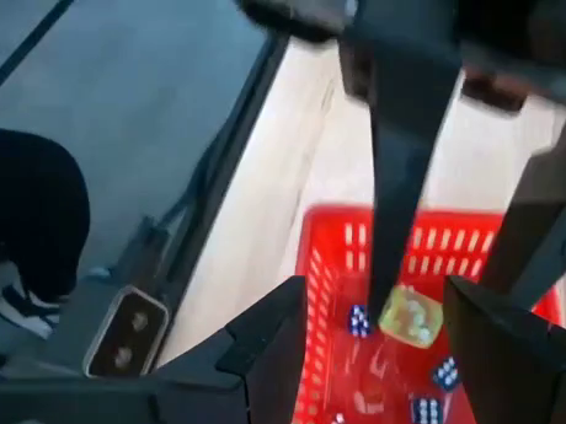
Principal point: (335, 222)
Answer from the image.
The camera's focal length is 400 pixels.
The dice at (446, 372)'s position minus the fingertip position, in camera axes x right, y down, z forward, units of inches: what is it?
(1.6, 2.3, 3.5)
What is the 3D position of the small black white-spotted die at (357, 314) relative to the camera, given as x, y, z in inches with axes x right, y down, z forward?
(0.3, 2.0, 8.4)
